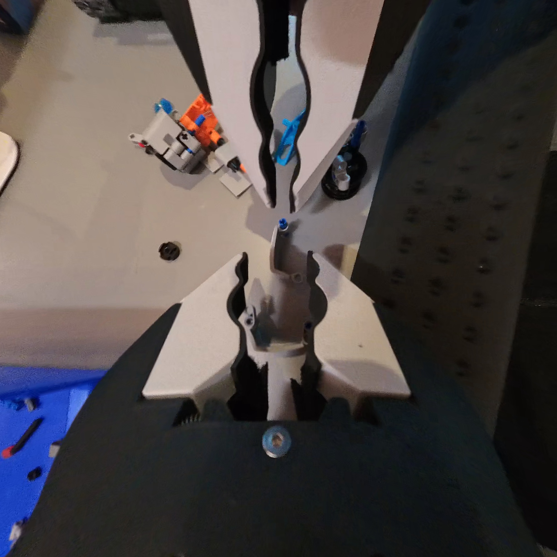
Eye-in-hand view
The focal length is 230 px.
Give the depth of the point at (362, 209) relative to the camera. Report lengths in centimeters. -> 18.1cm
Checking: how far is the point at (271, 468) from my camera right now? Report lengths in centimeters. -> 4.5cm
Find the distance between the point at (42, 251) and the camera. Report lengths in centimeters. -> 21.2cm
